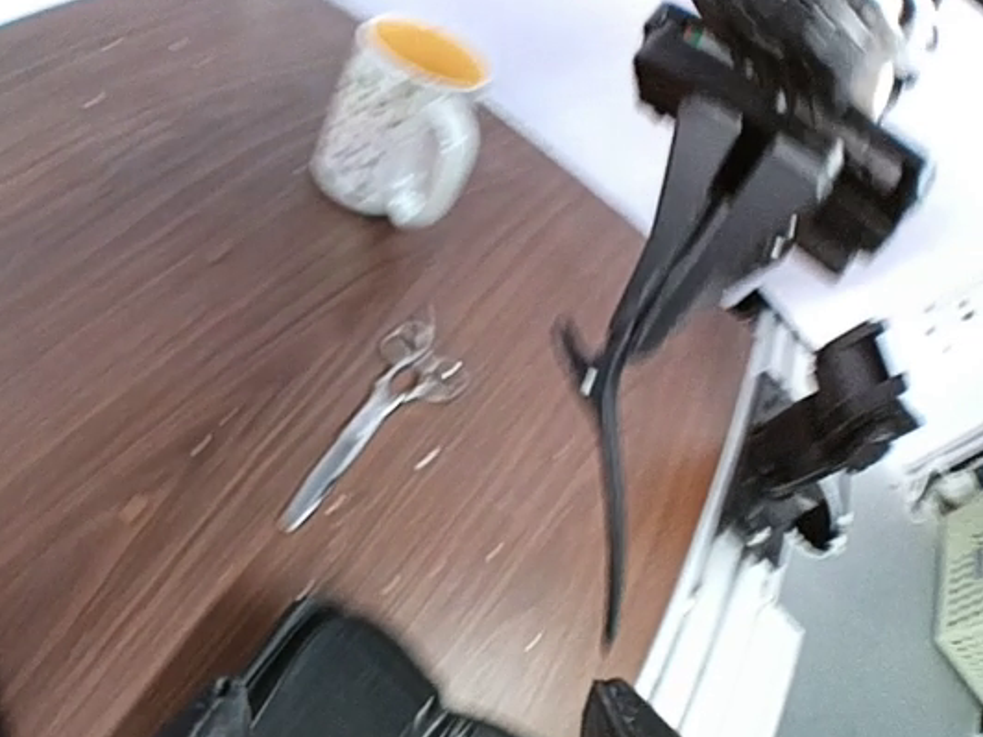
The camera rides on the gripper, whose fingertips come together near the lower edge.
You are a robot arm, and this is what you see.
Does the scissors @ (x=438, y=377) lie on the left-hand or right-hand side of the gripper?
right
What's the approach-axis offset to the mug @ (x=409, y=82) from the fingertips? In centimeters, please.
32 cm
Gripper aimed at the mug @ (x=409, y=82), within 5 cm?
no
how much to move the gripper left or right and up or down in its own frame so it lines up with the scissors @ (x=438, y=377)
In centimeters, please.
1 cm right and 6 cm down
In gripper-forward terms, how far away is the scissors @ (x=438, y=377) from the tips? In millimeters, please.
288 mm
